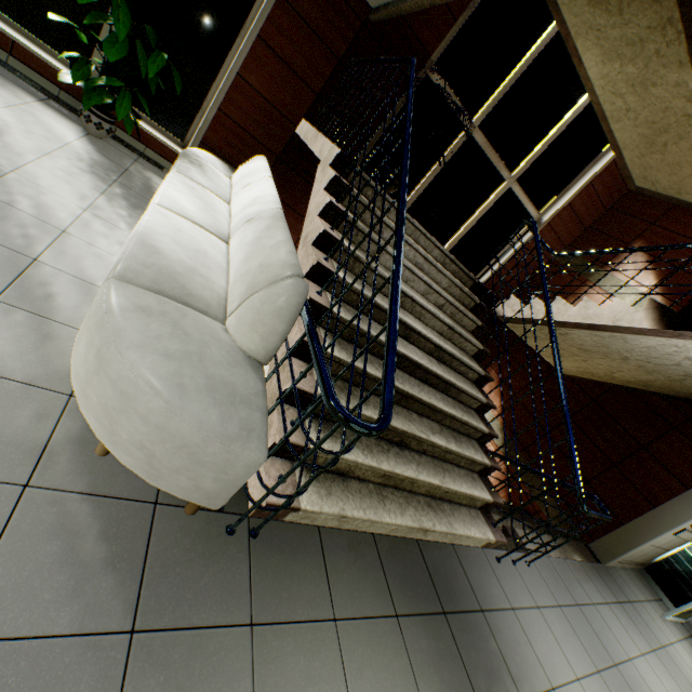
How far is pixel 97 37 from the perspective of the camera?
12.4 ft

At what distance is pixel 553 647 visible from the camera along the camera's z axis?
9.62 feet

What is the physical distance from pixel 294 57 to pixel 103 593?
583 cm

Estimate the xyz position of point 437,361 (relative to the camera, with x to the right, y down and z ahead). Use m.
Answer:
(0.96, 0.17, 3.65)

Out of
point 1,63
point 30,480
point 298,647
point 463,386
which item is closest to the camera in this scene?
point 30,480

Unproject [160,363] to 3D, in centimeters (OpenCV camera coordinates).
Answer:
(-78, 8, 146)

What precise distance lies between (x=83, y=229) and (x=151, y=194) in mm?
1582

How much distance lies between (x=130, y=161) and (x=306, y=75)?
8.60 ft

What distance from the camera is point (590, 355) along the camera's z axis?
16.7 feet

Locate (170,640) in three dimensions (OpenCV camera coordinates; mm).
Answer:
(-680, 1141, 1340)

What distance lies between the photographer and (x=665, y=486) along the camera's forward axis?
5.07 metres

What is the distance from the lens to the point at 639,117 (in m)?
5.34

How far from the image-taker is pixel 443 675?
203 cm

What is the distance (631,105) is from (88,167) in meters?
7.43

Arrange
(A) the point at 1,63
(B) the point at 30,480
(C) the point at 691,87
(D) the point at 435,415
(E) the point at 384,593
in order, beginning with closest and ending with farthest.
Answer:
(B) the point at 30,480, (E) the point at 384,593, (D) the point at 435,415, (A) the point at 1,63, (C) the point at 691,87

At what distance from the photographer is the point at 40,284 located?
6.97 ft

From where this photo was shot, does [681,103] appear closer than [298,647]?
No

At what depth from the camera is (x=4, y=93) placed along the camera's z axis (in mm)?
3504

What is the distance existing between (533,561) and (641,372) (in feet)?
10.2

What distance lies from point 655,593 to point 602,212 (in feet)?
23.8

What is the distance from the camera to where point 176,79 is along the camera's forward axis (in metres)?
4.03

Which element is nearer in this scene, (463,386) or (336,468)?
(336,468)

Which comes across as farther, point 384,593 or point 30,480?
point 384,593
